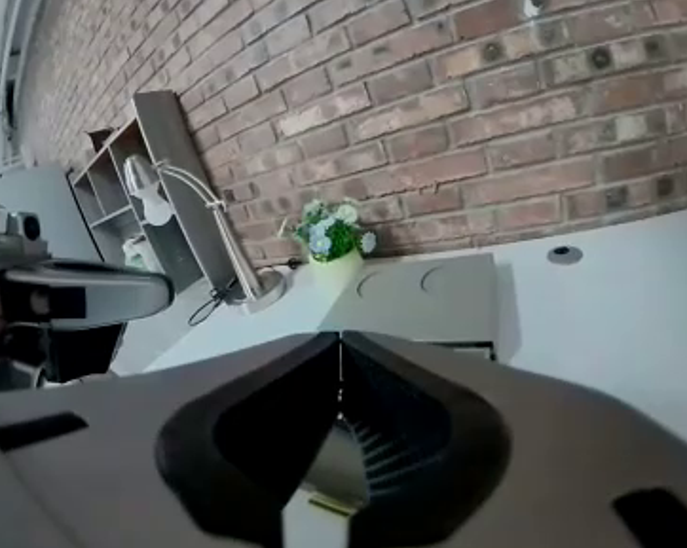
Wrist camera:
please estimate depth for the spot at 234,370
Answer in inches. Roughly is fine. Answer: approx. 3 inches
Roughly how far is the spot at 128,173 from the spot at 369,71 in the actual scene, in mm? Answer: approx. 471 millimeters
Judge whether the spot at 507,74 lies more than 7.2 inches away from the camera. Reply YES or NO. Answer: YES
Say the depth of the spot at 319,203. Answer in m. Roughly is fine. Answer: approx. 0.60 meters
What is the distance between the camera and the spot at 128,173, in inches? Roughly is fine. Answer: approx. 16 inches
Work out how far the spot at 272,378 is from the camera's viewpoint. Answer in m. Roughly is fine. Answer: approx. 0.08 meters
